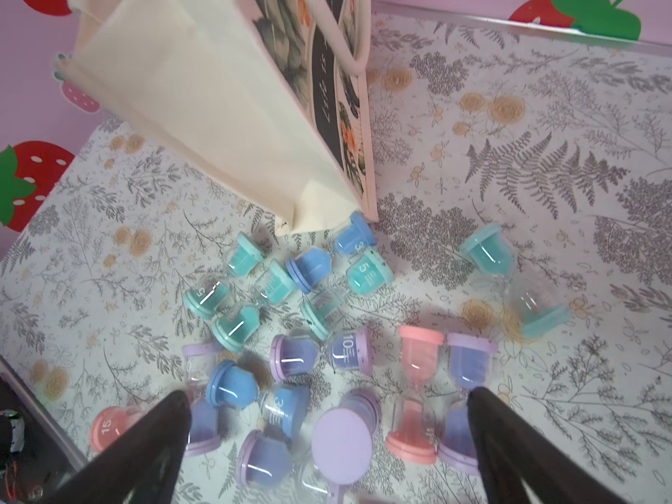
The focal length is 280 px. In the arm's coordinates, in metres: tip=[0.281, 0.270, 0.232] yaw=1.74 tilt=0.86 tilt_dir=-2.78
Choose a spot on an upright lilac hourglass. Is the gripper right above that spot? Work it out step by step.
Upright lilac hourglass: at (341, 441)
Where the gripper would land: (372, 380)
Offset right in the picture: about -0.017 m
Offset up in the picture: about -0.034 m
Picture right, in the arm's axes = (cos(yaw), sin(yaw)) = (cos(1.74), sin(1.74)) = (-0.168, 0.986)
Picture up, in the arm's axes = (-sin(yaw), cos(yaw)) = (-0.986, -0.168)
Move = offset right * picture right + offset up * picture up = -0.017 * (-0.168, 0.986) + (-0.034) * (-0.986, -0.168) = (0.036, -0.011) m
New position = tip + move = (0.281, 0.270) + (0.036, -0.011) = (0.317, 0.259) m
Length of the move = sqrt(0.036^2 + (-0.011)^2) = 0.038 m
Lined up (within 0.02 m)? 0.038 >= 0.02, so no
